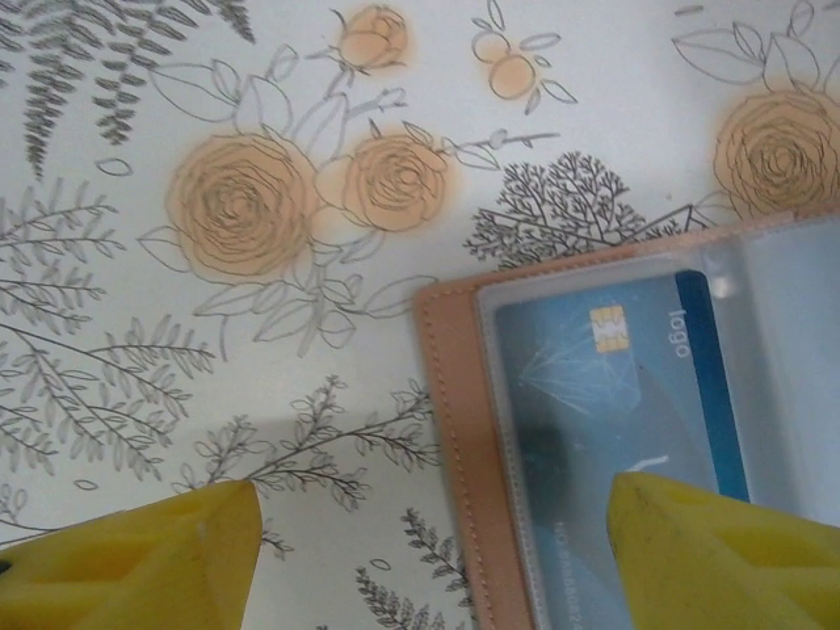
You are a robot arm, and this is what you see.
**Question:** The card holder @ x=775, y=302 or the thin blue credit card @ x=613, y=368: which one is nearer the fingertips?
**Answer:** The thin blue credit card is nearest.

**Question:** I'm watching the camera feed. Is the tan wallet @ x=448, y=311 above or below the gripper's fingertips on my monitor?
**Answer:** The tan wallet @ x=448, y=311 appears above the gripper's fingertips in the picture.

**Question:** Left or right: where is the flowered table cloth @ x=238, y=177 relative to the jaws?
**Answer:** That's left.

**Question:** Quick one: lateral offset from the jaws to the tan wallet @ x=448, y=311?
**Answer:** My estimate is 4 millimetres to the right.

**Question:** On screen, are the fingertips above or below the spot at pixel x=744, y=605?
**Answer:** In the image, the fingertips are above the spot at pixel x=744, y=605.

